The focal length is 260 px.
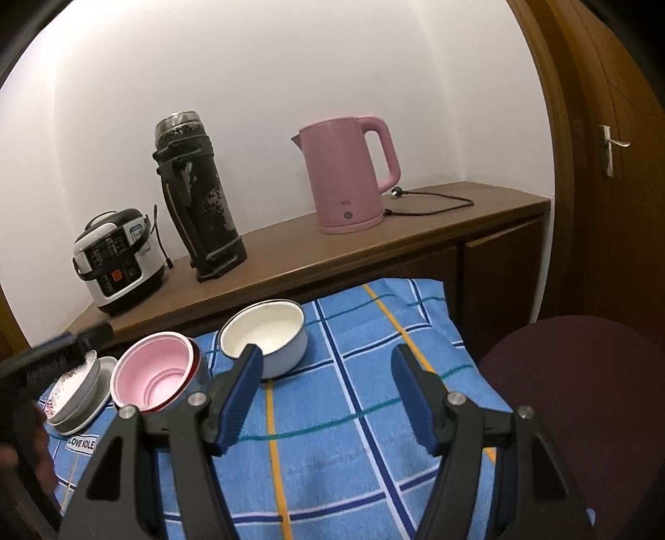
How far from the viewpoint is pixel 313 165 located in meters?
0.468

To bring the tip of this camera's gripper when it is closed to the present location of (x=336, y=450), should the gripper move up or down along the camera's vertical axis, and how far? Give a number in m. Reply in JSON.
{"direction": "down", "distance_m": 0.099}

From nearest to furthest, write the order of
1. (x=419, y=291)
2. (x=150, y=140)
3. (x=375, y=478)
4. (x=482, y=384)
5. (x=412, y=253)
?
(x=375, y=478), (x=482, y=384), (x=419, y=291), (x=412, y=253), (x=150, y=140)

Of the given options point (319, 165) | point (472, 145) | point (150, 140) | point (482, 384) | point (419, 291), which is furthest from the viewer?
point (472, 145)

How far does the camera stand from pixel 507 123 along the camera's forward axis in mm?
483

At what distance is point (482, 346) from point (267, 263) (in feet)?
1.867

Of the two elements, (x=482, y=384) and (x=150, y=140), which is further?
(x=150, y=140)

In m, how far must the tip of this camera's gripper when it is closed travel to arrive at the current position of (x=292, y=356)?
0.134

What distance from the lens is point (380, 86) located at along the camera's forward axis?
2.023ft

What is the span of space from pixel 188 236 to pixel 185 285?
0.379 ft

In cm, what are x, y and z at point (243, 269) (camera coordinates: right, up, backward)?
(-15.1, 2.8, -46.1)

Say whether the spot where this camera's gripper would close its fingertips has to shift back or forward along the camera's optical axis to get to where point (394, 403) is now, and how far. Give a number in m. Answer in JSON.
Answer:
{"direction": "forward", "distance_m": 0.073}

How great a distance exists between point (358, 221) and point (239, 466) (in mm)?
443

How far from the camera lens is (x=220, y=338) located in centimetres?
27.3

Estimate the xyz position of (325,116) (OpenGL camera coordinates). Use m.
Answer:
(0.004, 0.499, -0.642)

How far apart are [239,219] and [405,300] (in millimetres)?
569

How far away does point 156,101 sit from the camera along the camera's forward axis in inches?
19.81

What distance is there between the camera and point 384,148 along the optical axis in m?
0.462

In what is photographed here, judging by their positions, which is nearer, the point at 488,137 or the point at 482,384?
the point at 482,384

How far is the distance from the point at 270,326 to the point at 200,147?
0.349 metres

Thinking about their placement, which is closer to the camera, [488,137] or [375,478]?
[375,478]

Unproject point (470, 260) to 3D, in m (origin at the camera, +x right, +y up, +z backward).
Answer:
(0.286, 0.047, -0.438)

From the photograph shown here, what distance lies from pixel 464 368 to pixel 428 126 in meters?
0.819

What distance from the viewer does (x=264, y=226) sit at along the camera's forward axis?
0.748 meters

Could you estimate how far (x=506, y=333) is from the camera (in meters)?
0.584

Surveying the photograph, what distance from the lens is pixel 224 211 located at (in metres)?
0.450

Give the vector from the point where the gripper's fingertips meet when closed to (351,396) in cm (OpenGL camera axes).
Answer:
(2.5, -7.0, -9.4)
